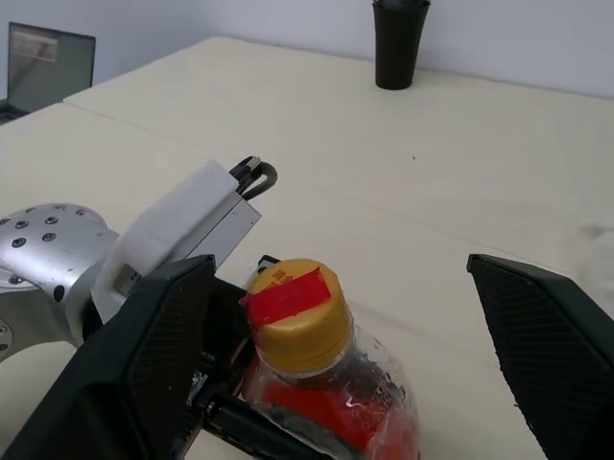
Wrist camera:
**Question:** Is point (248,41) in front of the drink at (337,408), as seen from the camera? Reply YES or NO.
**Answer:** NO

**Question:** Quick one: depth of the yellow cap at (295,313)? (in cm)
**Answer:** 10 cm

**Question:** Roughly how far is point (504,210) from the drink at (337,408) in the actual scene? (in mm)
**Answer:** 333 mm

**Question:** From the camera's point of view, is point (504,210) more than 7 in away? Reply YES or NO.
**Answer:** YES

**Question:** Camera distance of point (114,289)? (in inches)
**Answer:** 5 in

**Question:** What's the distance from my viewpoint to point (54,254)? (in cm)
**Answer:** 18 cm

